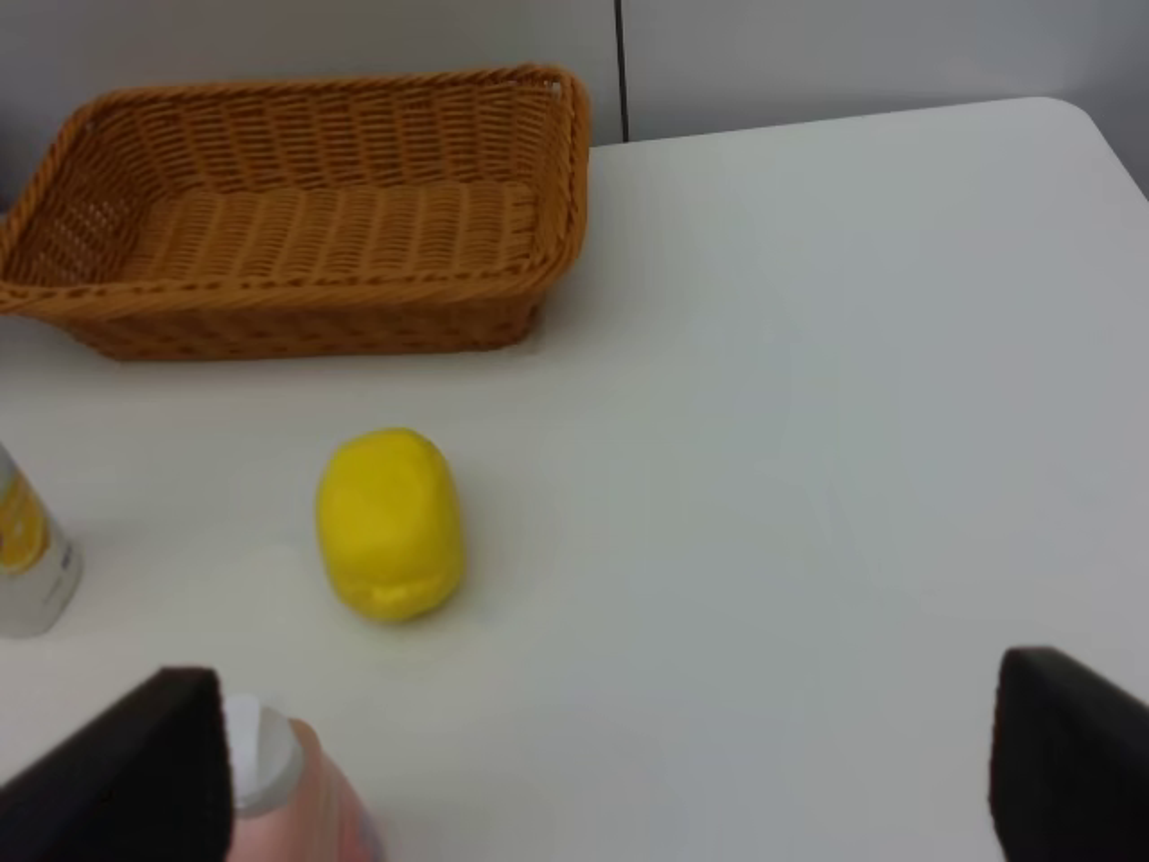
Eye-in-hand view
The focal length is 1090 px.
Is the yellow lemon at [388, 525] too wide to fit in the gripper, which opens to 0.03 metres? Yes or no? yes
Where the bottle at [300, 812] currently is, that's where the yellow lemon at [388, 525] should go; what's the move in the camera's left/right, up/down and forward/back directions? I need it in m. Positive means right and down and forward. [-0.006, 0.070, -0.105]
